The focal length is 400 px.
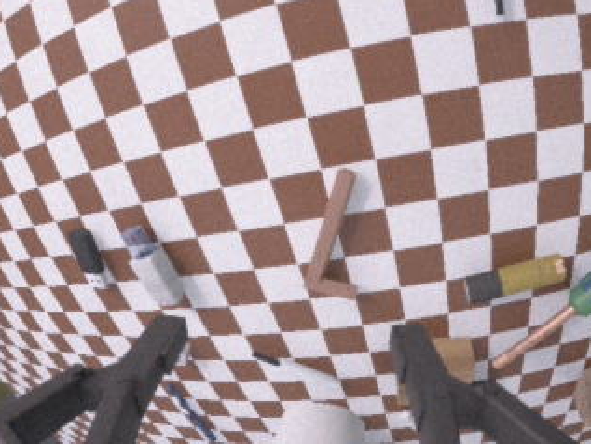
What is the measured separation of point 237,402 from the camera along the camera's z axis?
0.909 ft

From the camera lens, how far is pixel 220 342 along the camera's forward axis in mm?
242

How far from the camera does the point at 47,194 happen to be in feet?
0.675

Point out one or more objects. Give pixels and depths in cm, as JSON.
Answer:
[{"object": "plug", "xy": [301, 372], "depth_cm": 23.3}, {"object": "battery", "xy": [515, 278], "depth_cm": 16.9}, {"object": "USB stick", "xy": [88, 256], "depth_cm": 21.2}, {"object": "screwdriver", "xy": [588, 295], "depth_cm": 16.5}, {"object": "hex key", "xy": [327, 239], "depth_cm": 17.9}]

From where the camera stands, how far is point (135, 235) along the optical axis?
194mm

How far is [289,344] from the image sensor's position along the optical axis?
23.1 cm

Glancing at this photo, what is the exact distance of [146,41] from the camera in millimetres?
152

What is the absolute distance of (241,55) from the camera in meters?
0.149

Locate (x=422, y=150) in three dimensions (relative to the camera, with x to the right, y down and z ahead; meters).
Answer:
(0.052, -0.029, 0.158)

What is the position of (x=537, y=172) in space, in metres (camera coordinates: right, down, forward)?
(0.105, -0.020, 0.153)

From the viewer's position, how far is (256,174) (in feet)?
0.578
